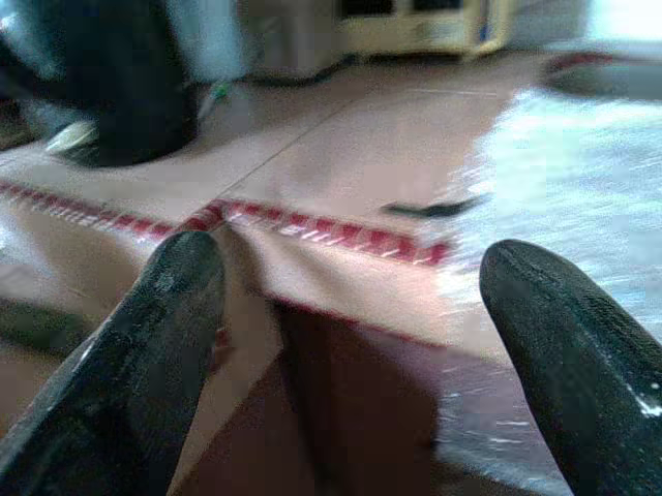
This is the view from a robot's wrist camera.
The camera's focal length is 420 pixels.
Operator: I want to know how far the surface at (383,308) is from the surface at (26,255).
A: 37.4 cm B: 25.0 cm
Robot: A
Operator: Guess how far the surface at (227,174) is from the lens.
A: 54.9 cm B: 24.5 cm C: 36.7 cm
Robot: C
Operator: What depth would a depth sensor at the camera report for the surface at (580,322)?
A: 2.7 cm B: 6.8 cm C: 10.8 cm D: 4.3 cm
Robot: B
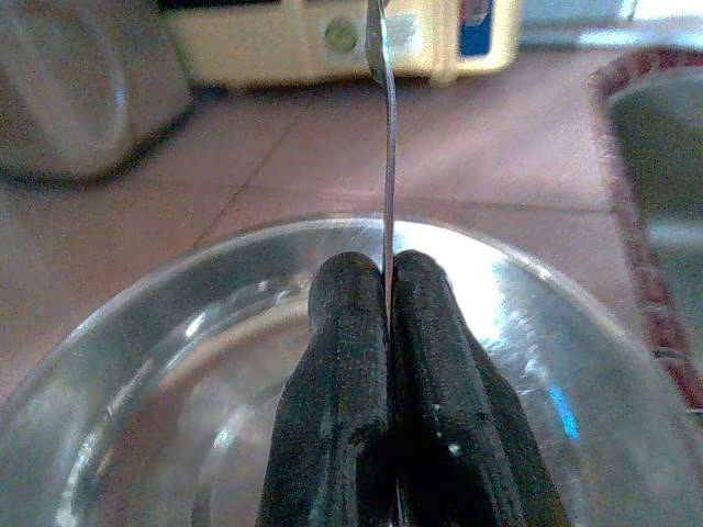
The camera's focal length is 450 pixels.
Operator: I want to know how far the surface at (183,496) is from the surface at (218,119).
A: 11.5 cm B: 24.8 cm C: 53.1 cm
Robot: B
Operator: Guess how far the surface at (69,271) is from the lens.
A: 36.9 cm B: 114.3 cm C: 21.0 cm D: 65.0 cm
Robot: C
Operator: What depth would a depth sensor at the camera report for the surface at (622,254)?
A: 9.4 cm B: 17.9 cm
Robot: B
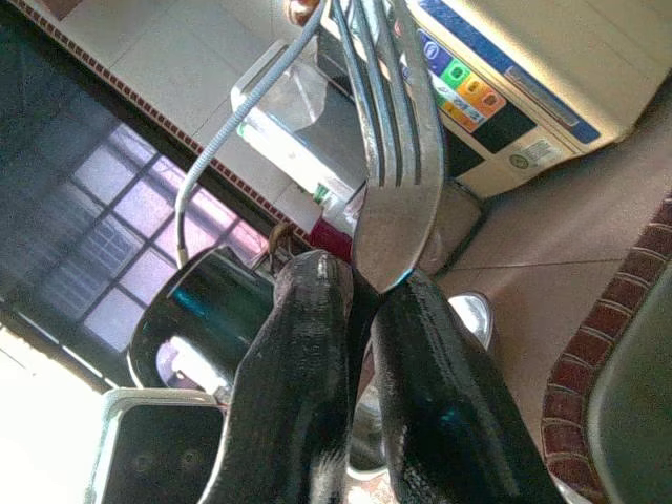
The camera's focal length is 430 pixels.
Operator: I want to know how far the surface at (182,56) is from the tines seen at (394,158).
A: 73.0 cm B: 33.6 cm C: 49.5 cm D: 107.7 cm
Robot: D
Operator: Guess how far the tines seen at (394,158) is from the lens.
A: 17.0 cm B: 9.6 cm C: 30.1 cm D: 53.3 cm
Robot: B
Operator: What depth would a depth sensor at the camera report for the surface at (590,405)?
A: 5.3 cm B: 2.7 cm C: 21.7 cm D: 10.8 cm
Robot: C
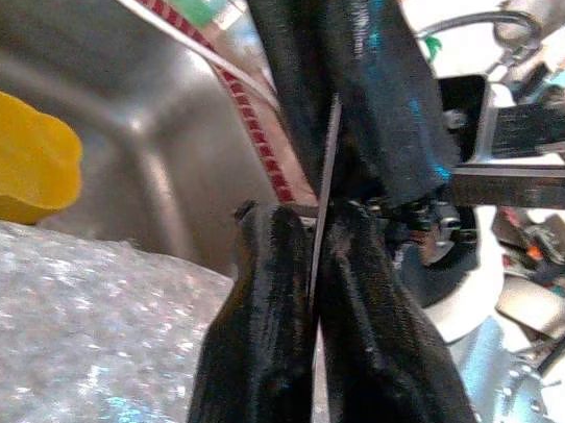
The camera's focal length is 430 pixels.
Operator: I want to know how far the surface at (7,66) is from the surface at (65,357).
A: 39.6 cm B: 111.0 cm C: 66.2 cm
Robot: A
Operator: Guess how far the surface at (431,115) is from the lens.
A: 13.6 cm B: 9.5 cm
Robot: B
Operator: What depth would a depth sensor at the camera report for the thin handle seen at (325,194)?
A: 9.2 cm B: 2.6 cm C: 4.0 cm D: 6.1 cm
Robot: A
